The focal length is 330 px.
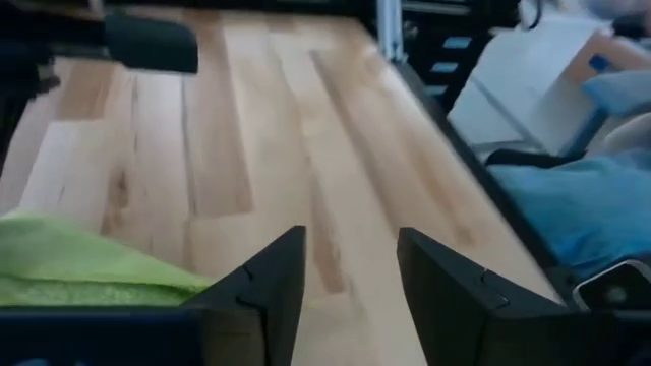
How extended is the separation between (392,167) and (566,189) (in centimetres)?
16.4

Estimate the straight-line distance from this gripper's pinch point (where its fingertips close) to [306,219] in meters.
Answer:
0.102

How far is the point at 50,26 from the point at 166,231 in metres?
0.111

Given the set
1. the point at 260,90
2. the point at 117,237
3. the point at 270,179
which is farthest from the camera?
the point at 260,90

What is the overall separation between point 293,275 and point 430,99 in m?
0.292

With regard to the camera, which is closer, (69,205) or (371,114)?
(69,205)

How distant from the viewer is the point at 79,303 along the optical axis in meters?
0.154

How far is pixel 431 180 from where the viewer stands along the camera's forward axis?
0.254 metres

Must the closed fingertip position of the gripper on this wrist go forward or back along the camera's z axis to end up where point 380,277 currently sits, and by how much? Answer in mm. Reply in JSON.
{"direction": "forward", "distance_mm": 84}

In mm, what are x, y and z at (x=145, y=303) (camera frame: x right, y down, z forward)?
(-89, 57, 159)

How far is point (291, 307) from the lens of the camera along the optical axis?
80mm

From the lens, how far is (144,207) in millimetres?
193

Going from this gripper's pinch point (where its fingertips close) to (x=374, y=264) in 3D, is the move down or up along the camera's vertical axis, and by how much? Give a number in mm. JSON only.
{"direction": "down", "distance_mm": 28}

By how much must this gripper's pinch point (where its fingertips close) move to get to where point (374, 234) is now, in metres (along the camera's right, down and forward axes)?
(0.020, 0.012, 0.103)

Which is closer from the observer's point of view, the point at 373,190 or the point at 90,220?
the point at 90,220

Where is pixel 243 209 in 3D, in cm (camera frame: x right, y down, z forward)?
(-5.3, 1.5, 20.4)

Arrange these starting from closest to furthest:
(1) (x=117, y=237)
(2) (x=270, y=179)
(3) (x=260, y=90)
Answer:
(1) (x=117, y=237)
(2) (x=270, y=179)
(3) (x=260, y=90)

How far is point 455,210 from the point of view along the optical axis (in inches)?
9.38

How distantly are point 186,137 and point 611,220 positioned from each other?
0.341m

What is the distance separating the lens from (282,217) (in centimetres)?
20.7

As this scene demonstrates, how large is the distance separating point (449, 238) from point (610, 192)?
188mm

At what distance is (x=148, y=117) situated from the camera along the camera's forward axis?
0.240 meters

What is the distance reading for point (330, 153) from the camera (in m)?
0.251

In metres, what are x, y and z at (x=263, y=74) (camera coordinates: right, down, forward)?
(-0.059, -0.102, 0.300)

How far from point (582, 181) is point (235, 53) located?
1.132 ft

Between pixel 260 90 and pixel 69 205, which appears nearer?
pixel 69 205

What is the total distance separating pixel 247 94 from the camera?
277 millimetres
